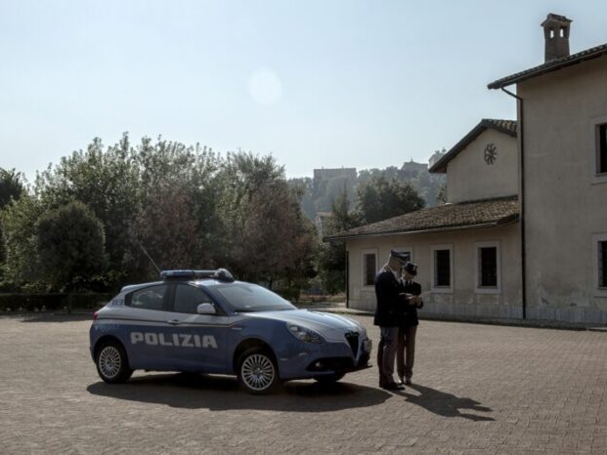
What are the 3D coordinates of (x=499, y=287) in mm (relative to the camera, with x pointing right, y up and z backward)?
(7115, -2178, -26602)

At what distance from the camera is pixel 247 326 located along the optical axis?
974 cm

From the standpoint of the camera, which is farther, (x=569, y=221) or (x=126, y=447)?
(x=569, y=221)

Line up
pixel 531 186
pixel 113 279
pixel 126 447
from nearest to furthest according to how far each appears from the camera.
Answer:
pixel 126 447
pixel 531 186
pixel 113 279

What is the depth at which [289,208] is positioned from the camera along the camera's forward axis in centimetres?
5140

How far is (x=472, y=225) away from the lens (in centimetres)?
2648

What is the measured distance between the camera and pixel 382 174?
210 ft

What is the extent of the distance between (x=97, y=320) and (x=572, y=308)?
55.8 ft

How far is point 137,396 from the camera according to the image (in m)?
9.71

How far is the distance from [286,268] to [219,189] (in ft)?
30.3

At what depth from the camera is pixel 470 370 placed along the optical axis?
11755 mm

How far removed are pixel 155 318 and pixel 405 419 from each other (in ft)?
14.1

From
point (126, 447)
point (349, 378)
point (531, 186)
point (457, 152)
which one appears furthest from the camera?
point (457, 152)

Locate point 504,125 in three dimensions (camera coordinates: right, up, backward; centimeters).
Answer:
(832, 422, -3033)

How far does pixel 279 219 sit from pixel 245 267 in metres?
4.14

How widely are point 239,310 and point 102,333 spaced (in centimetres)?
240

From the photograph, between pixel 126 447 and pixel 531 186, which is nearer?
pixel 126 447

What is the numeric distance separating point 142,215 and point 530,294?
2425cm

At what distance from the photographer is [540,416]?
7.76 m

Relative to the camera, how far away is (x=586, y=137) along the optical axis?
23.4 m

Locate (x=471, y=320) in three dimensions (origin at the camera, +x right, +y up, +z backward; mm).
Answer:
(5765, -3201, -25206)

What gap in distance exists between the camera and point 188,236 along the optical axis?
4267cm

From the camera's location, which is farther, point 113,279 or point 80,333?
point 113,279
